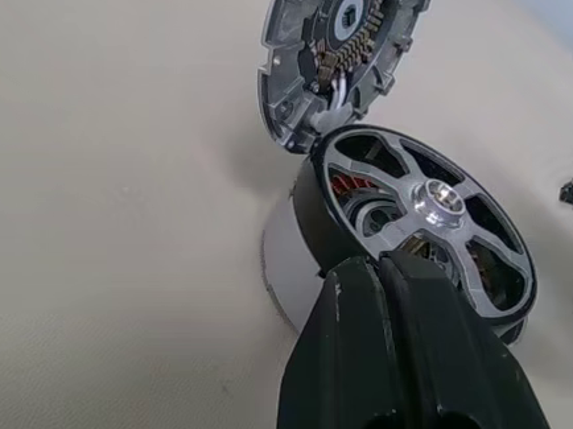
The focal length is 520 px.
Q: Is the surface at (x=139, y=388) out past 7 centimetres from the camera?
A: Yes
